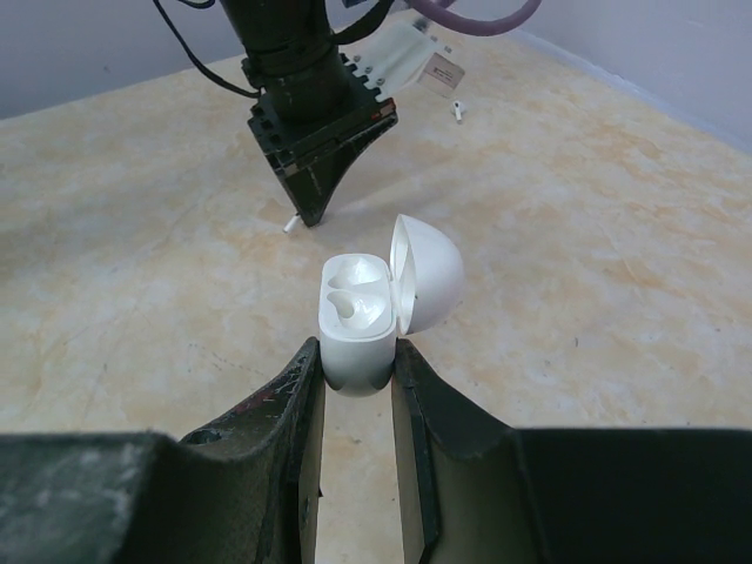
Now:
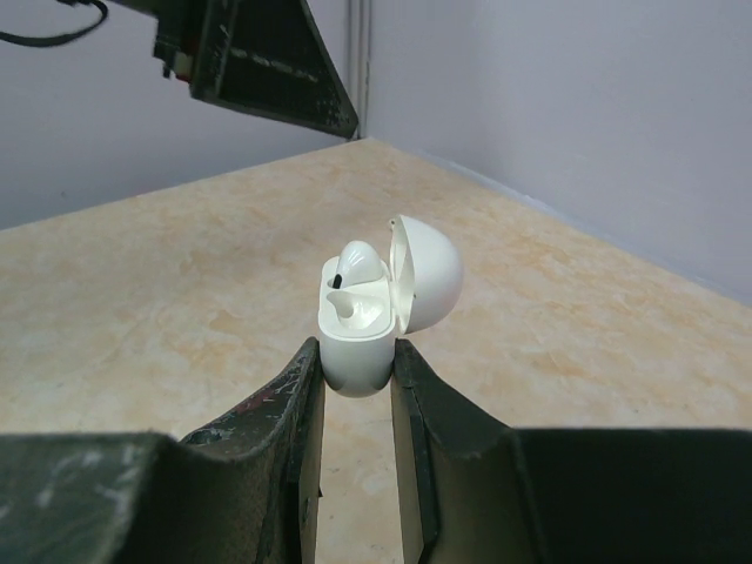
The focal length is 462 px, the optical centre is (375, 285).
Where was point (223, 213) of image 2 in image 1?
hidden
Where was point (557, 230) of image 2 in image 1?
[648, 119]
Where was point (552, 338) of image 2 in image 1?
[630, 244]
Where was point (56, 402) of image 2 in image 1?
[113, 286]
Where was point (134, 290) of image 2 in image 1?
[182, 175]
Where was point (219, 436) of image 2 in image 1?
on the gripper
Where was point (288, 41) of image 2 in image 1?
moved
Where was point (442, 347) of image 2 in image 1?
[504, 247]
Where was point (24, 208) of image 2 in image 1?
[69, 84]
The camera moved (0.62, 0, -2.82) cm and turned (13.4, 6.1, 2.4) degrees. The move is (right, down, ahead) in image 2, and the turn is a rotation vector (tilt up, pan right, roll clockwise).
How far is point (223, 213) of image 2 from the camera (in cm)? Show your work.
In image 1: hidden, so can't triangulate
Estimated depth ≈ 61.8 cm
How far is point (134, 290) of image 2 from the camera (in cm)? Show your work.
In image 1: (182, 175)
Lens distortion: small
Corrected for the turn = (182, 175) rotated by (-13.4, -6.1, -2.4) degrees = (125, 292)
Disparity in x = 125 − 134 = -9 px, too small to triangulate
Estimated depth ≈ 47.7 cm
